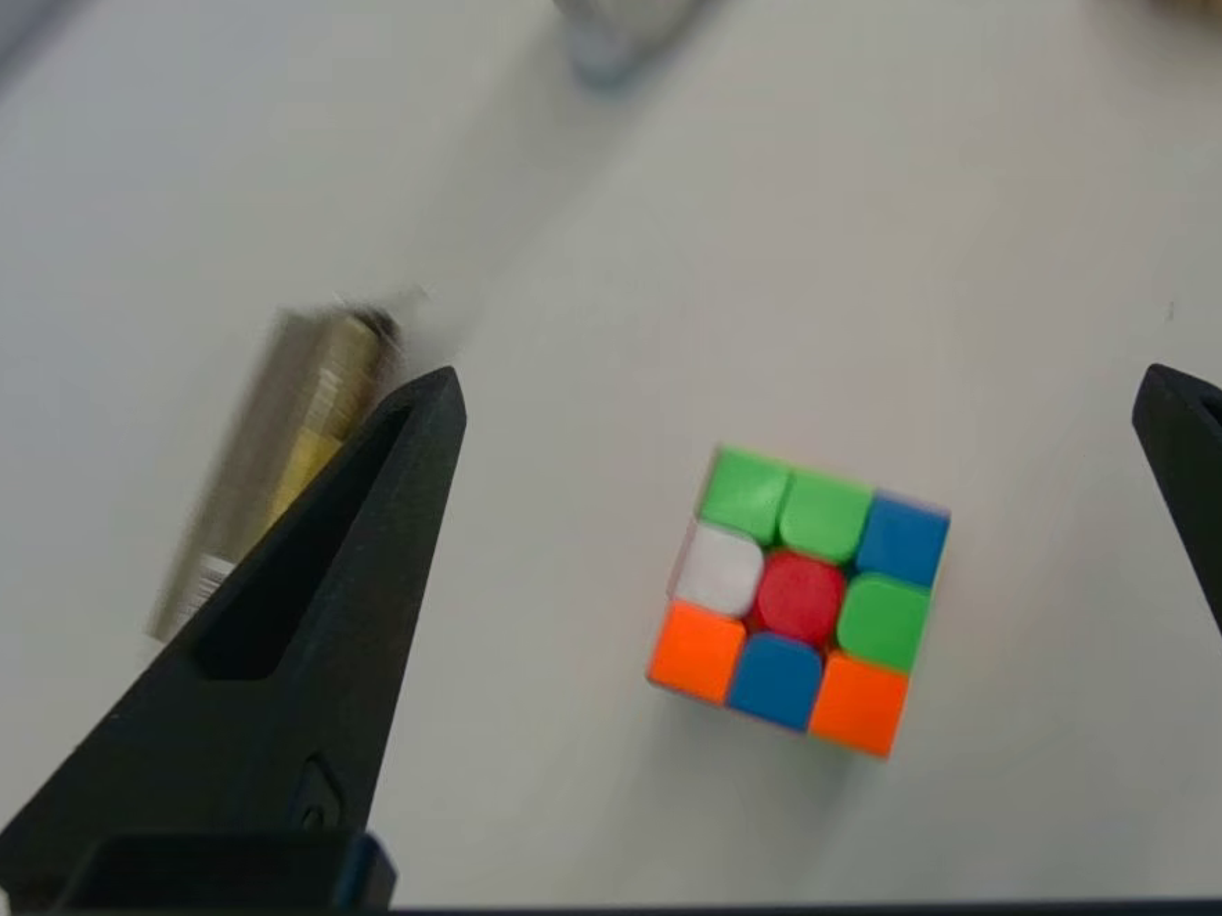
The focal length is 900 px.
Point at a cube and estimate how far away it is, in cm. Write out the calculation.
Pixel: (807, 570)
Edges: (677, 564), (922, 636)
Apparent size = sqrt((922 - 677)^2 + (636 - 564)^2) = 255 px
True size ≈ 5.6 cm
Distance = focal length * true size / apparent size = 900 * 5.6 / 255 = 19.8 cm
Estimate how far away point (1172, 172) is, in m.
0.28
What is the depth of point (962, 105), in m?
0.29
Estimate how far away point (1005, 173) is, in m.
0.28
